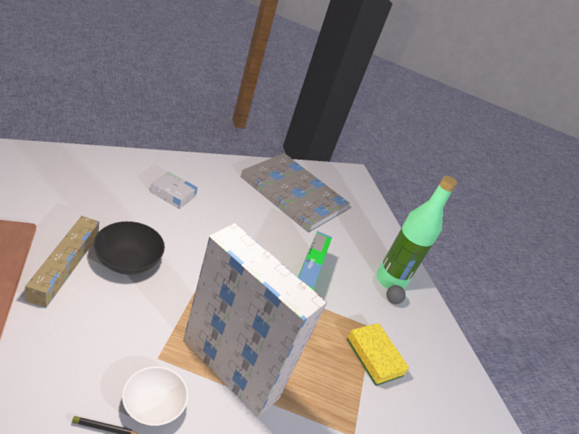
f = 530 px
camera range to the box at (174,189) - 123.0 cm
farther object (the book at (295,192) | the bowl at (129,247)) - The book
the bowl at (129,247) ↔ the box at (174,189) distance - 19.7 cm
